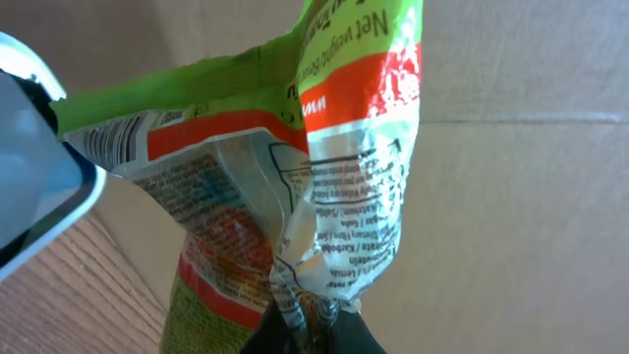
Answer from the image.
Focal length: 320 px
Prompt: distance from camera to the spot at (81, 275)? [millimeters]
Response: approximately 242 mm

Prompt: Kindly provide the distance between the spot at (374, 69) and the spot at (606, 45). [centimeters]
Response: approximately 17.7 cm

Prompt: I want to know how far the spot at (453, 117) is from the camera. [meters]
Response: approximately 0.196 m

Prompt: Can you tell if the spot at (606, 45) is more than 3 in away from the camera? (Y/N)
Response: Y

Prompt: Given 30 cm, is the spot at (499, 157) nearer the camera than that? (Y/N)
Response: Y

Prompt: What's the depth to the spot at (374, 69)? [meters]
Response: approximately 0.063 m

